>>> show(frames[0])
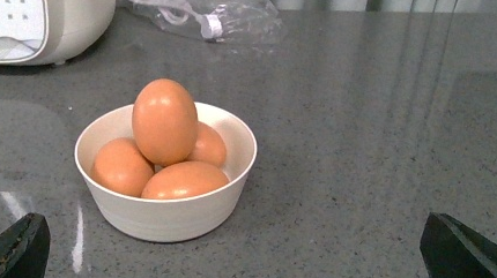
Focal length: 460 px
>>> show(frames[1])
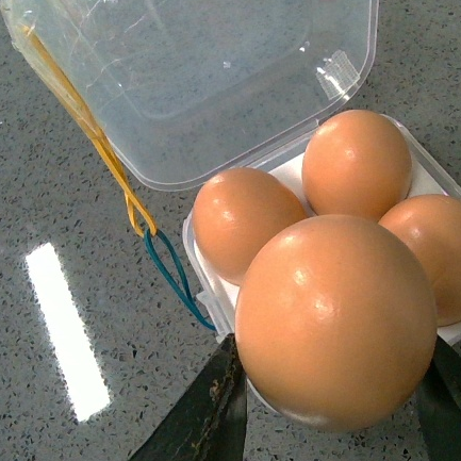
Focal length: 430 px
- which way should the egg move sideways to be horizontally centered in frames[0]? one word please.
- Right
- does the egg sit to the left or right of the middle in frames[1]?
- Right
